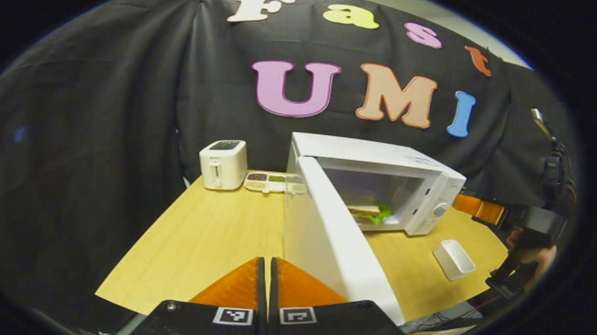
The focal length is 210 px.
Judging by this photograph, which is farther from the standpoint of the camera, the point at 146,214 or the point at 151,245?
the point at 146,214

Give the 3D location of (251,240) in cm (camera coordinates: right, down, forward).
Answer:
(-9.6, 17.6, 40.9)

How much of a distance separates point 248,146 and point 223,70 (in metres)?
0.366

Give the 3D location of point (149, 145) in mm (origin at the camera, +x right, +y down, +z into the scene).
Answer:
(-509, -100, 585)

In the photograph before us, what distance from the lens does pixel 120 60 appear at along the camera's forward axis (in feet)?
1.182

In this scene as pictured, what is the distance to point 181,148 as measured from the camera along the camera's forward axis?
2.488 ft

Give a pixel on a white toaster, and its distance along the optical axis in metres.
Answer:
(223, 165), 0.578 metres

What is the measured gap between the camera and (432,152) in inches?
32.38

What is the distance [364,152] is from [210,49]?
0.711 metres

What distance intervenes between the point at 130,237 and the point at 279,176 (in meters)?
0.603

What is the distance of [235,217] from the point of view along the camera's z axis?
48.5 centimetres

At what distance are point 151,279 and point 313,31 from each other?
95.6 centimetres

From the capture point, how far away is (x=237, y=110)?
75.1 cm

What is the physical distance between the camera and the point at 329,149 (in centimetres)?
42.3

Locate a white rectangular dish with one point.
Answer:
(453, 259)

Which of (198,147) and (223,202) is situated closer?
(223,202)

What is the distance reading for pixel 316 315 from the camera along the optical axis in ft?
0.211

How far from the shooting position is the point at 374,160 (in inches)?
15.30

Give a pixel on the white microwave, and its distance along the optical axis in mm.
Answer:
(398, 171), 396 mm
